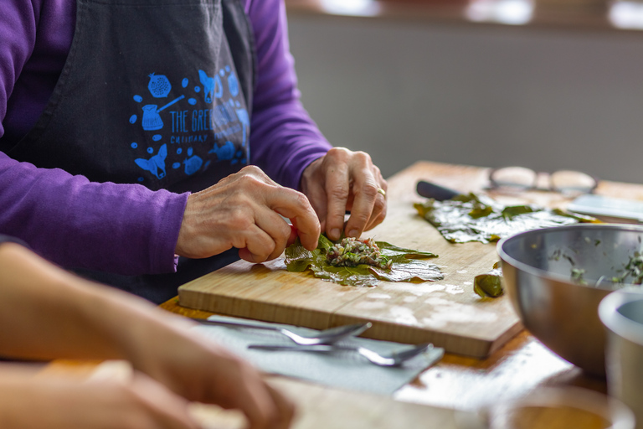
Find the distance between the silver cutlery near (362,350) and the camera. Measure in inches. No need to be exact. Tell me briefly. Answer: From the lens, the silver cutlery near (362,350) is about 32 in away.
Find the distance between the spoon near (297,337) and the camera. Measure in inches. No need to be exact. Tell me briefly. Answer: From the lens, the spoon near (297,337) is about 33 in away.
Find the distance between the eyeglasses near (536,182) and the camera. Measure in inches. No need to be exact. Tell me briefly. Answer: From the lens, the eyeglasses near (536,182) is about 60 in away.
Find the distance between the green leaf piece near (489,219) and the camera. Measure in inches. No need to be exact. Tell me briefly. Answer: From the lens, the green leaf piece near (489,219) is about 49 in away.
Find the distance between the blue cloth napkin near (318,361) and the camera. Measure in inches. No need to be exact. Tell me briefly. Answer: From the lens, the blue cloth napkin near (318,361) is about 32 in away.
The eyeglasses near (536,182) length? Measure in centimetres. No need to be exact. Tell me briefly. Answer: The longest visible dimension of the eyeglasses near (536,182) is 16 cm.
